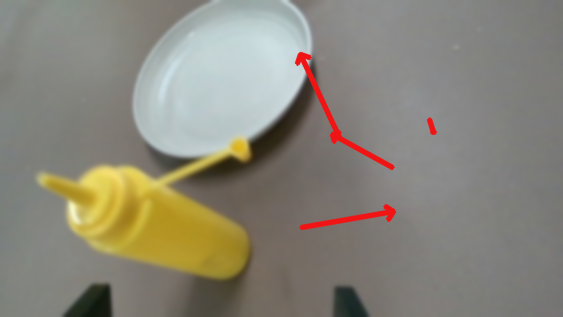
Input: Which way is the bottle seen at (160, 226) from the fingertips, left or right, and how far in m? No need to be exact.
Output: 0.04 m left
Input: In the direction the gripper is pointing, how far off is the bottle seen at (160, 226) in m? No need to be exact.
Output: ~0.05 m
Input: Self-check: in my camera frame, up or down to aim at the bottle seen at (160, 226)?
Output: up
